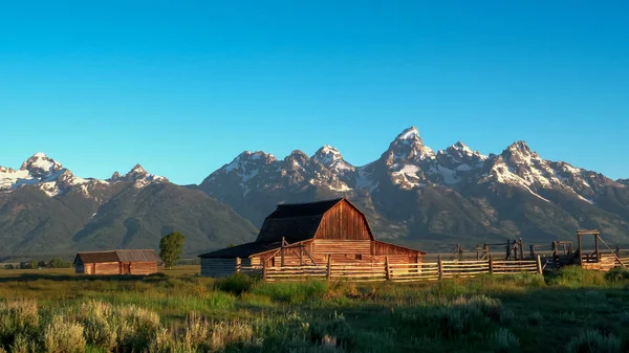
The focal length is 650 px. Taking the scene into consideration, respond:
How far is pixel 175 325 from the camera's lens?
1352 centimetres

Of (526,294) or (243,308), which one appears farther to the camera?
(526,294)

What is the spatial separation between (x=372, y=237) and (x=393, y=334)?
134 ft

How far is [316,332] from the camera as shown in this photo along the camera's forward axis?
1311cm

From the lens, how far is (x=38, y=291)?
112ft

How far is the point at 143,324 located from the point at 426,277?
2803 centimetres

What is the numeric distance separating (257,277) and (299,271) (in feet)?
16.1

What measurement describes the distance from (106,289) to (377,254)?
1044 inches

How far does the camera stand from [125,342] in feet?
39.7

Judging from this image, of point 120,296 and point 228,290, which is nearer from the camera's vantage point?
point 120,296

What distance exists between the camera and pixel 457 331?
48.1 feet

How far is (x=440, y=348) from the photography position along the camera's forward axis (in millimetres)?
13383

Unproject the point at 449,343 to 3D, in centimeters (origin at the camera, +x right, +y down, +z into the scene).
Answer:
(289, 358, 1387)

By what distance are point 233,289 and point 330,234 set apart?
28288 millimetres

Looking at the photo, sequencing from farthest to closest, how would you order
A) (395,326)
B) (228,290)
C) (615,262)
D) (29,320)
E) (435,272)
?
(615,262) > (435,272) > (228,290) > (395,326) > (29,320)

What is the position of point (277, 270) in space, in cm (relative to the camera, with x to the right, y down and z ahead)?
(-212, 537, 3672)

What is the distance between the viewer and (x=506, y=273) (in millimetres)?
38406

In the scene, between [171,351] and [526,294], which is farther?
[526,294]

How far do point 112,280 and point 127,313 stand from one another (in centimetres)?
3738

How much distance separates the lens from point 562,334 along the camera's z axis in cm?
1521

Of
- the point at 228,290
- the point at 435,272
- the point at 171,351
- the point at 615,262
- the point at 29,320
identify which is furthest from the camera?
the point at 615,262

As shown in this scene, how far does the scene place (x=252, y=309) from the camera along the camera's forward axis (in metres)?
19.2

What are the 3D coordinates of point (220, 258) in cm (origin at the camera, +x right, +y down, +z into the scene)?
(-749, 653, 5153)
